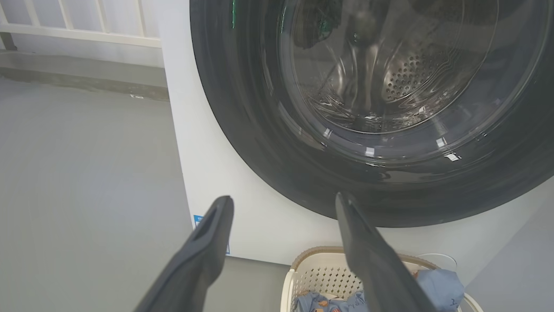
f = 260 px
From the camera's point of view, is point <405, 62> or point <219, 7> farther away? -> point <405, 62>
Between point <143, 151> and point <97, 85>, what's closest to the camera? -> point <143, 151>
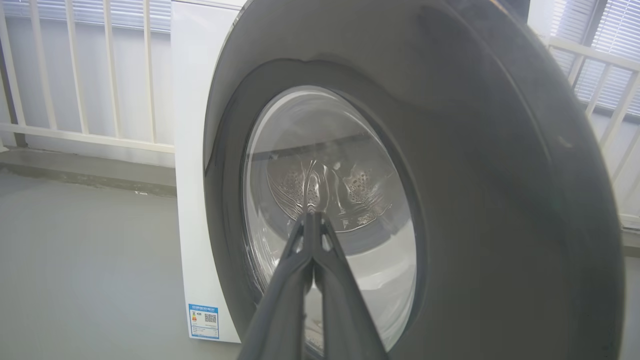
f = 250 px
From the camera's point of view, is point <203, 290> or point <113, 237> farther away? -> point <113, 237>
Between point <187, 191> and point <74, 177>, what's closest to the camera? -> point <187, 191>
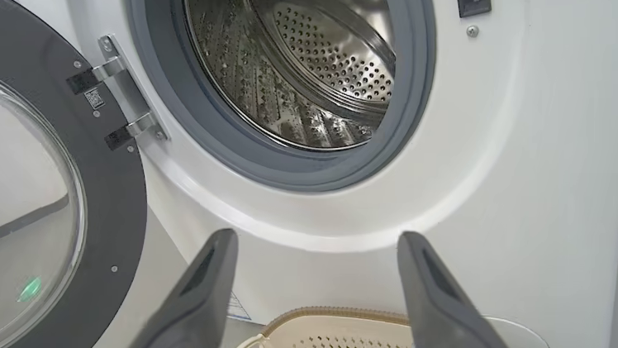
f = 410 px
From the camera's point of view, is point <364, 323> or point <480, 28> farther away? -> point <364, 323>
Between point <21, 36> and point <142, 104>, what's closest to the camera? -> point <21, 36>
